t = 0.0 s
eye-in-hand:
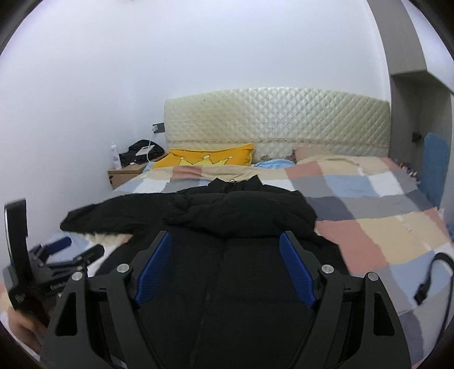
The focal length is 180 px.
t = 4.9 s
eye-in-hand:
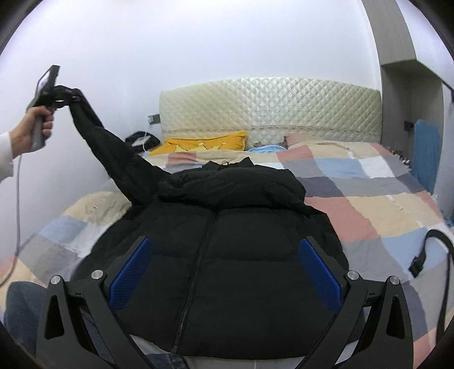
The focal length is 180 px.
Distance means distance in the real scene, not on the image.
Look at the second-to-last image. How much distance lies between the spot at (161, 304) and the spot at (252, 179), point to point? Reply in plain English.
Straight line: 22.1 inches.

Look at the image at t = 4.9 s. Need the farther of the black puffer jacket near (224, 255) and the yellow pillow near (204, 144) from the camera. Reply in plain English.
The yellow pillow is further.

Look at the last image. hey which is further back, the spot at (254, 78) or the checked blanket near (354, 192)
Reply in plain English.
The spot at (254, 78) sits farther back.

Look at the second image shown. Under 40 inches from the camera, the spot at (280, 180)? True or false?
True.

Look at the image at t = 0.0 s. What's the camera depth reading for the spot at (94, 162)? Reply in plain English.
About 44.2 inches from the camera.

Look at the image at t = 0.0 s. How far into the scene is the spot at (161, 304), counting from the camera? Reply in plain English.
It's 9.6 inches away.

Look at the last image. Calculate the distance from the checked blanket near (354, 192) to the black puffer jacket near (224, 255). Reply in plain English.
It comes to 22.2 inches.

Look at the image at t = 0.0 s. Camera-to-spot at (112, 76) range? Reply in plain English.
About 43.5 inches from the camera.

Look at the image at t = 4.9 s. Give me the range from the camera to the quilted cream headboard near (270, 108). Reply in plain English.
Looks like 42.2 inches.

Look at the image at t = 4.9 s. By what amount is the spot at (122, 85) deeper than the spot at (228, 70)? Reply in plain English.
Something like 8.4 inches.

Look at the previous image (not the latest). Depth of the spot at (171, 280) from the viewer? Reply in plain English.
About 11.9 inches.

